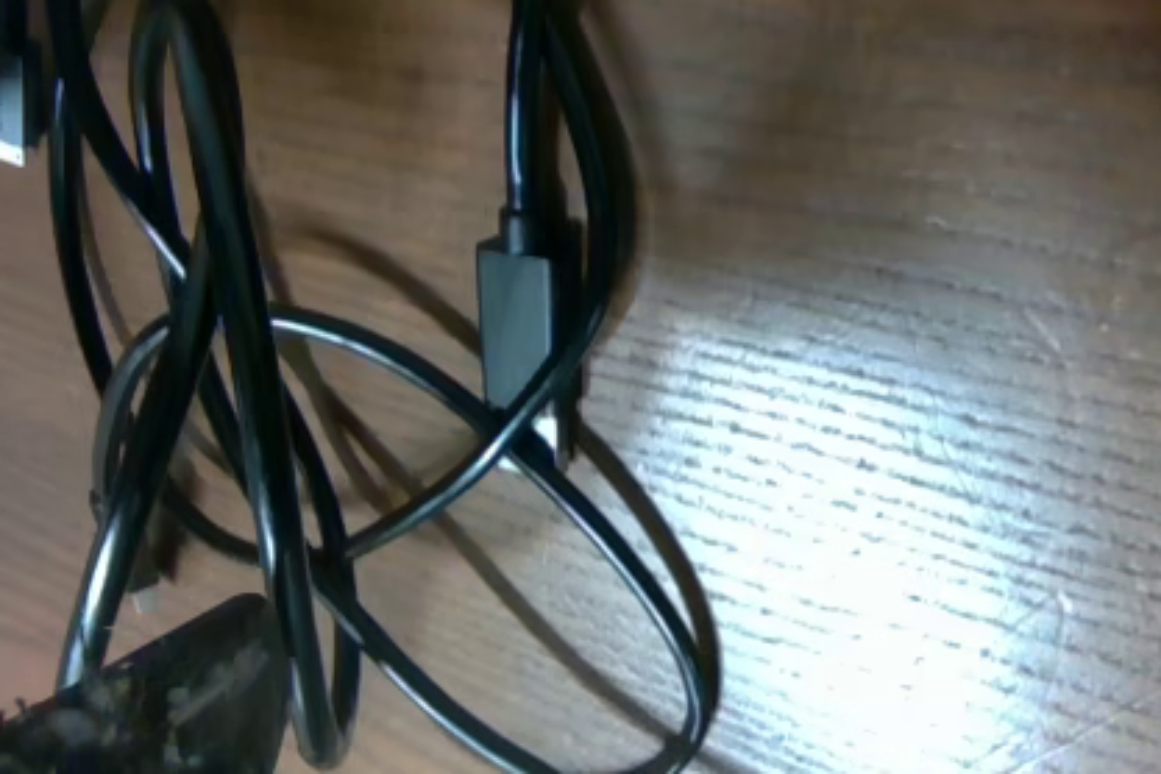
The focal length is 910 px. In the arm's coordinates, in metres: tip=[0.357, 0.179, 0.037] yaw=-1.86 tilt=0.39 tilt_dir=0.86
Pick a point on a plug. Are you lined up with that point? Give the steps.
Plug: pixel (4, 62)
Spot straight below the gripper: (825, 503)
Error right in the image ~ -0.148 m
Error up in the image ~ 0.066 m
Image right, in the arm's axes = (cos(yaw), sin(yaw)) = (cos(-1.86), sin(-1.86)) = (-0.285, -0.958)
Image up, in the arm's axes = (-sin(yaw), cos(yaw)) = (0.958, -0.285)
Move = error right * image right + error up * image up = -0.148 * (-0.285, -0.958) + 0.066 * (0.958, -0.285) = (0.105, 0.123) m
New position = tip + move = (0.357, 0.179) + (0.105, 0.123) = (0.462, 0.302) m
Distance to move = sqrt(0.105**2 + 0.123**2) = 0.162 m
Lined up (within 0.02 m)? 0.162 >= 0.02, so no
